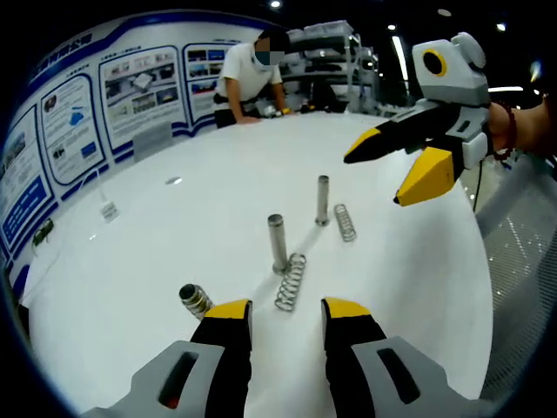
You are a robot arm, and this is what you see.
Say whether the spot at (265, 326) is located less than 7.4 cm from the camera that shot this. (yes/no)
No.

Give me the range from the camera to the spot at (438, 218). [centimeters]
19.8 cm.

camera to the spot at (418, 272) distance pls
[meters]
0.140 m.

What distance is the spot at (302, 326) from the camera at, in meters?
0.119 m.

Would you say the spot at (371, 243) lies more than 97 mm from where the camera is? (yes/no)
Yes.

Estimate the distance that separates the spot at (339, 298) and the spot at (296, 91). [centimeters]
313.9 cm.

